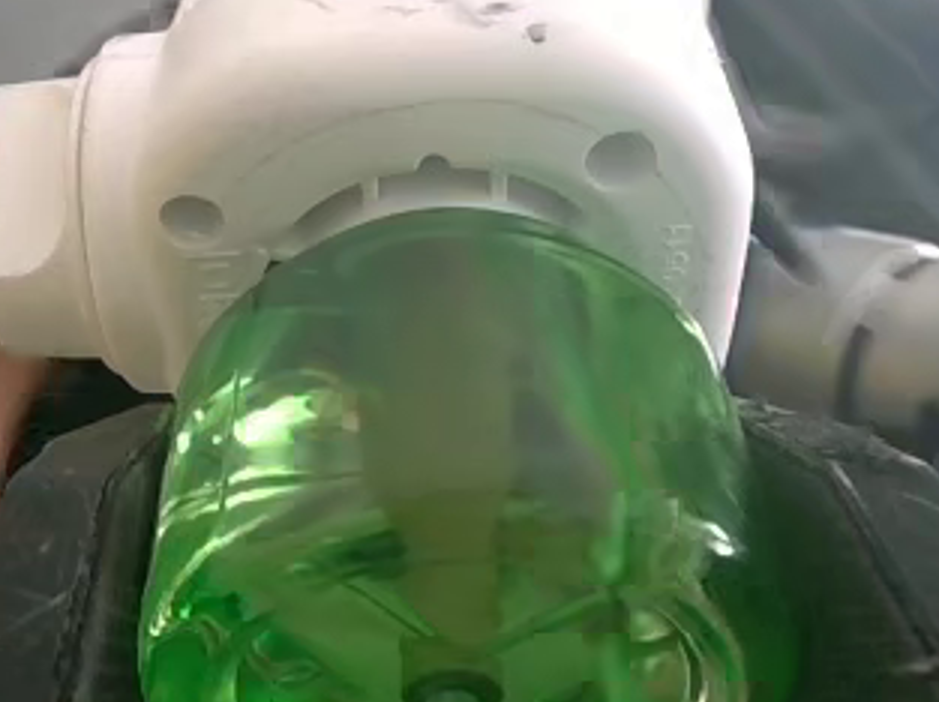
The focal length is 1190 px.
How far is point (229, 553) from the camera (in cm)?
7.1
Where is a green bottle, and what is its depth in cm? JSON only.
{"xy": [457, 607], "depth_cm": 7.2}
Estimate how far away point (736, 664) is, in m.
0.074
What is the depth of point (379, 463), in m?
0.072
